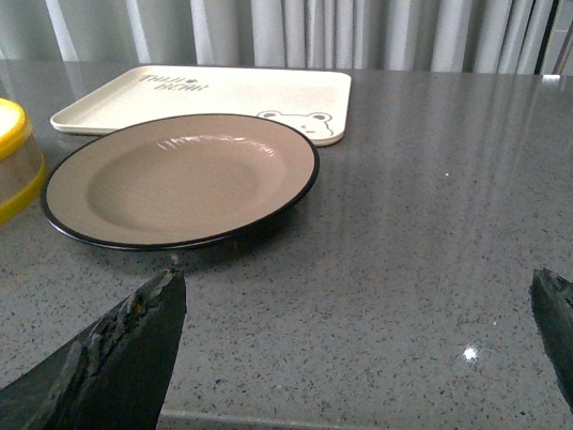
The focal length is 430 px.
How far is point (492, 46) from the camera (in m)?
0.760
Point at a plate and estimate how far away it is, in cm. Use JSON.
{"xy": [184, 180], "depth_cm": 39.6}
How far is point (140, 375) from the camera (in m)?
0.079
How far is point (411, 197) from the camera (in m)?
0.413
